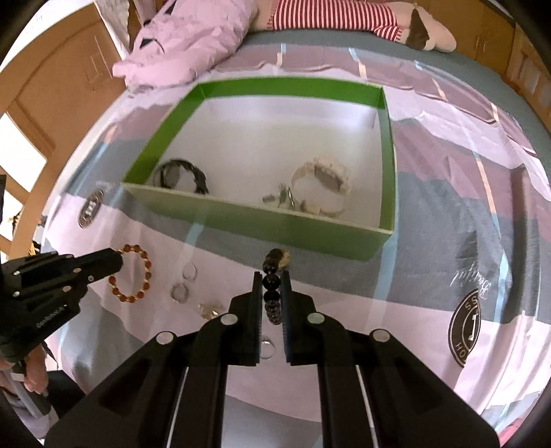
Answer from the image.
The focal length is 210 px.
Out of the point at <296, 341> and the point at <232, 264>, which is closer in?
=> the point at <296, 341>
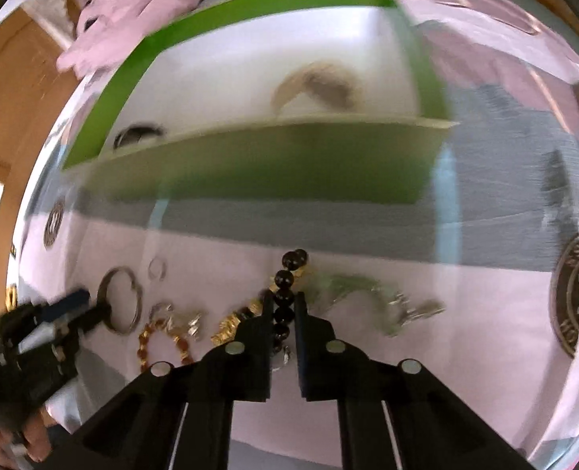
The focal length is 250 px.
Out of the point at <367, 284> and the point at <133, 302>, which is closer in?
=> the point at <367, 284>
